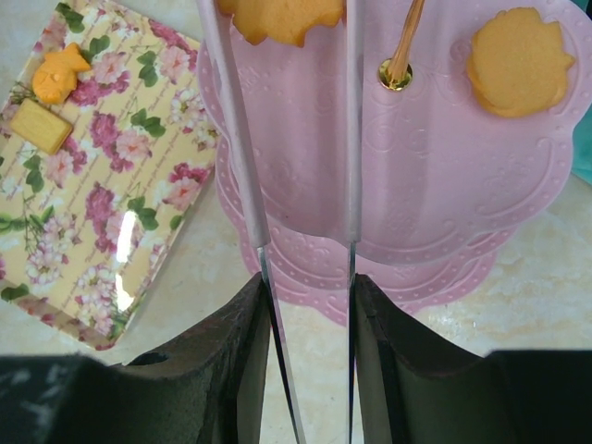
how wide the orange pastry at pixel column 55, row 80 is? No need to be exact.
4 cm.
Whats the length of the orange pastry at pixel column 55, row 80
No need to be exact.
6 cm.
The orange cookie at pixel column 520, row 62 — depth? No need to be exact.
15 cm.
how far away is the orange pastry at pixel column 55, row 80 from the camera in this shot
No need to be exact.
38 cm.
